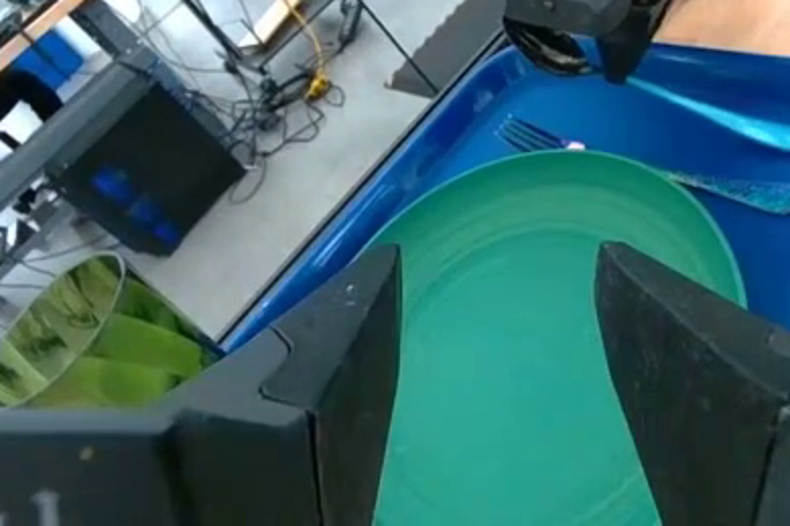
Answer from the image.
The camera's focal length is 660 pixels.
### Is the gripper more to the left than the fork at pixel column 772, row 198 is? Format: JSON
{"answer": true}

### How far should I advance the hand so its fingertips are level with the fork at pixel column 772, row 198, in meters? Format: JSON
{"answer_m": 0.233}

